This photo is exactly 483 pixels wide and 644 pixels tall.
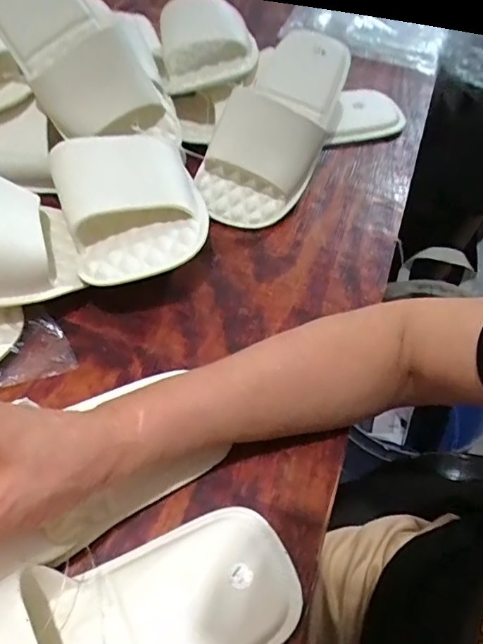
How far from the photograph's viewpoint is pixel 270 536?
0.290m

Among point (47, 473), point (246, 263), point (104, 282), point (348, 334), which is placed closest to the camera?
point (47, 473)

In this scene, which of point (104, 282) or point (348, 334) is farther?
point (104, 282)

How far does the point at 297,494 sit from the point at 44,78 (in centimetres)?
39.0

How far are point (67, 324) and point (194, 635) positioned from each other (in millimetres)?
231

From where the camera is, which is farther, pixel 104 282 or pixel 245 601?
pixel 104 282

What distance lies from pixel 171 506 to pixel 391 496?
0.327 m

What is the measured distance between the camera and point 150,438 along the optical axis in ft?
0.869

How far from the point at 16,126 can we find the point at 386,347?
0.386 m

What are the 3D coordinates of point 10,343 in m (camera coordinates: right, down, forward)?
(-0.164, 0.015, 0.361)

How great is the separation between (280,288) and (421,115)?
0.301m

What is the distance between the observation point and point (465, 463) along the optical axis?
59.8 cm

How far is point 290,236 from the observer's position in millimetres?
459

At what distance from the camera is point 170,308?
1.306 feet

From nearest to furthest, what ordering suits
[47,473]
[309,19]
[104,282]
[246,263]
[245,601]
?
[47,473], [245,601], [104,282], [246,263], [309,19]

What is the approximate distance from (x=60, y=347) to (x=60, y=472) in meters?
0.161

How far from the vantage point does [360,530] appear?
1.640 feet

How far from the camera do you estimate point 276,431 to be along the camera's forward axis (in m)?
0.315

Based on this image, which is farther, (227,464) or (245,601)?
(227,464)

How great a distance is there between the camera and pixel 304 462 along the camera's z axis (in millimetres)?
339

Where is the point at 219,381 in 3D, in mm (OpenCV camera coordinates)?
(-13, 34, 290)

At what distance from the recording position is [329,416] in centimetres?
32.2

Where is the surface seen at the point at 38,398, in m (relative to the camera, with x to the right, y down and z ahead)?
(-0.142, 0.053, 0.356)
